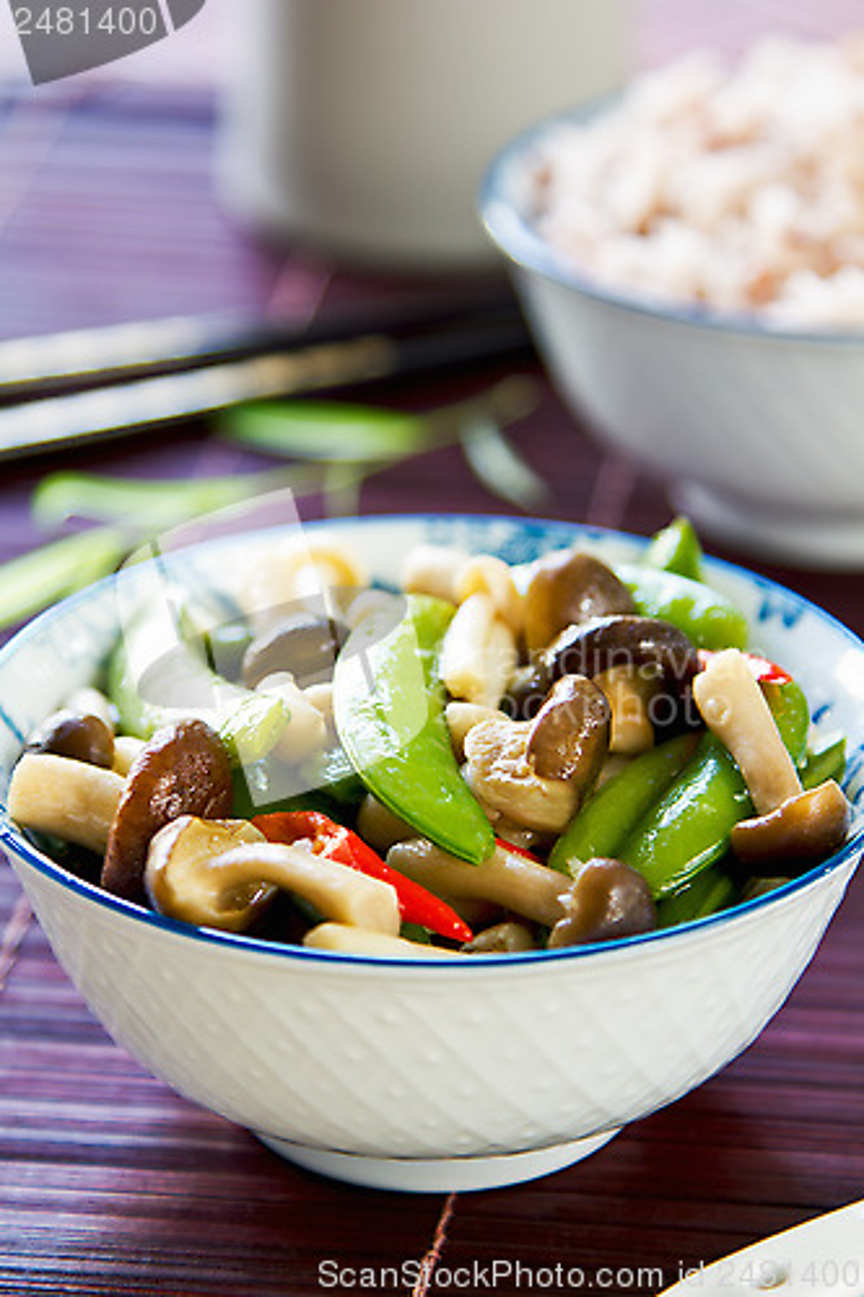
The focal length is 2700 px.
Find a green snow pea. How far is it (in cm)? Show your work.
Pixel: (408, 727)
Edges: (374, 618), (444, 849)
Size in pixels = √((444 − 374)² + (849 − 618)²) = 241 px
Physical size ≈ 3.4 cm
Distance = focal length × physical size / size in pixels = 2700 × 3.4 / 241 = 38.1 cm
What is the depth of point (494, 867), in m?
0.369
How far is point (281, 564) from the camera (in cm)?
42.8
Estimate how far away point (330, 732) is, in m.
0.391
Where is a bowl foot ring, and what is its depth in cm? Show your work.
Pixel: (437, 1166)
Edges: (271, 1150), (616, 1134)
Size in pixels = √((616 − 271)² + (1150 − 1134)²) = 345 px
Physical size ≈ 4.8 cm
Distance = focal length × physical size / size in pixels = 2700 × 4.8 / 345 = 37.6 cm
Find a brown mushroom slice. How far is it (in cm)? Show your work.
Pixel: (258, 872)
Edges: (149, 872), (395, 898)
Size in pixels = √((395 − 149)² + (898 − 872)²) = 247 px
Physical size ≈ 3.2 cm
Distance = focal length × physical size / size in pixels = 2700 × 3.2 / 247 = 35.0 cm
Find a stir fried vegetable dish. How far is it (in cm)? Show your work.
Pixel: (437, 753)
Edges: (16, 769), (841, 745)
Size in pixels = √((841 − 16)² + (769 − 745)²) = 825 px
Physical size ≈ 11.7 cm
Distance = focal length × physical size / size in pixels = 2700 × 11.7 / 825 = 38.3 cm
